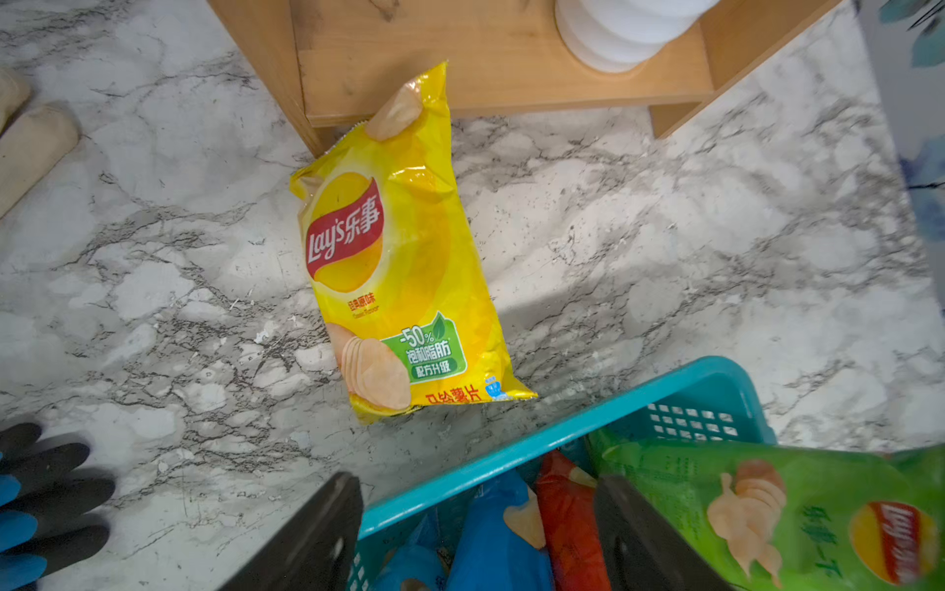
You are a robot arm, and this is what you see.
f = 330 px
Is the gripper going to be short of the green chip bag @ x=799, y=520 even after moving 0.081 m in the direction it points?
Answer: No.
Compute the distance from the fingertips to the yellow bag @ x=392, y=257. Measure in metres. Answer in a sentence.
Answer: The distance separating the yellow bag @ x=392, y=257 from the fingertips is 0.137 m.
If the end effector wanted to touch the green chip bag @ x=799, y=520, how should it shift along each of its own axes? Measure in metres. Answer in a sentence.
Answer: In gripper coordinates, the offset from the fingertips to the green chip bag @ x=799, y=520 is 0.183 m to the right, 0.100 m down and 0.052 m forward.
